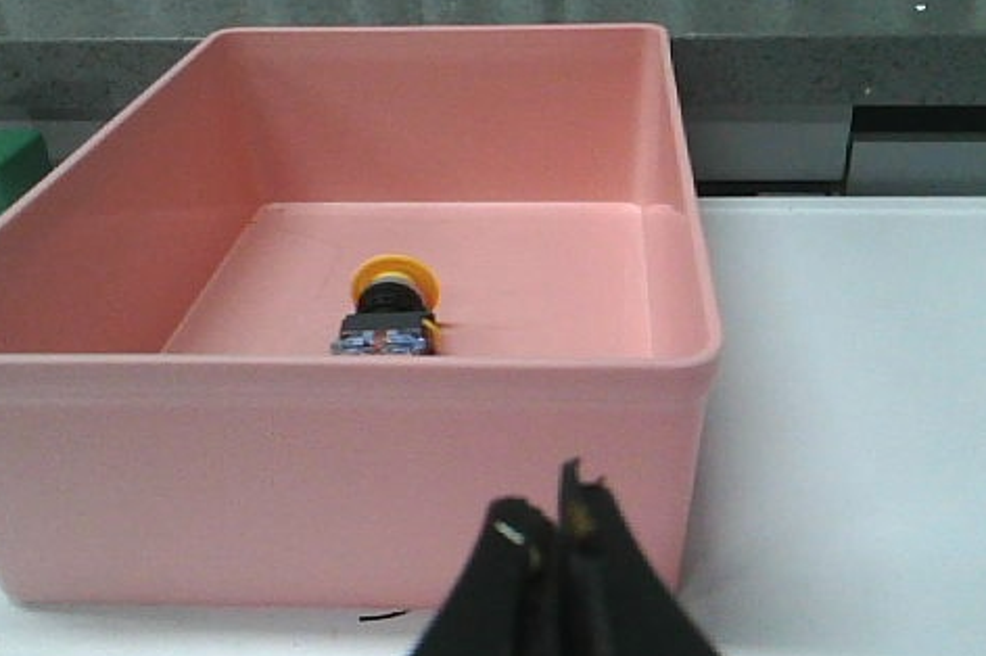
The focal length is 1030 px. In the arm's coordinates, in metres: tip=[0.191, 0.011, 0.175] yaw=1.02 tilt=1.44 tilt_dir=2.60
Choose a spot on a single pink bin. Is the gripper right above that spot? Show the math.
Single pink bin: pixel (291, 439)
Going straight down, the gripper lands: below the image
Gap right in the image: about -0.078 m
Gap up in the image: about 0.148 m
Image right, in the arm's axes = (cos(yaw), sin(yaw)) = (cos(1.02), sin(1.02)) = (0.523, 0.852)
Image up, in the arm's axes = (-sin(yaw), cos(yaw)) = (-0.852, 0.523)
Move = gap right * image right + gap up * image up = -0.078 * (0.523, 0.852) + 0.148 * (-0.852, 0.523) = (-0.167, 0.011) m
New position = tip + move = (0.191, 0.011) + (-0.167, 0.011) = (0.024, 0.022) m
Length of the move = sqrt((-0.167)^2 + 0.011^2) = 0.167 m
Lined up (within 0.02 m)? 0.167 >= 0.02, so no
